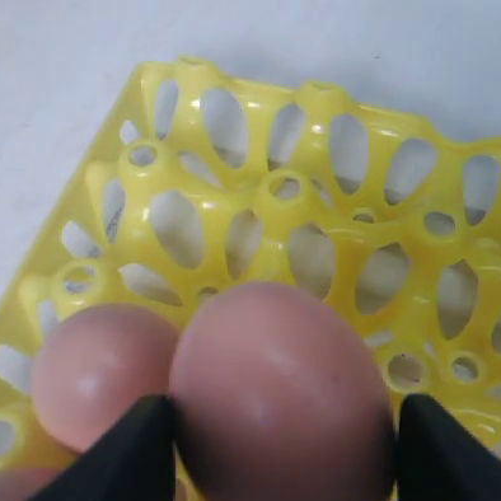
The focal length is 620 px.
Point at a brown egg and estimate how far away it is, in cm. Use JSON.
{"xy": [277, 388], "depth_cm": 10.8}
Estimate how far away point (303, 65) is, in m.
0.290
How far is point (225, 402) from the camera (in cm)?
10.9
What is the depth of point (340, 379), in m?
0.111
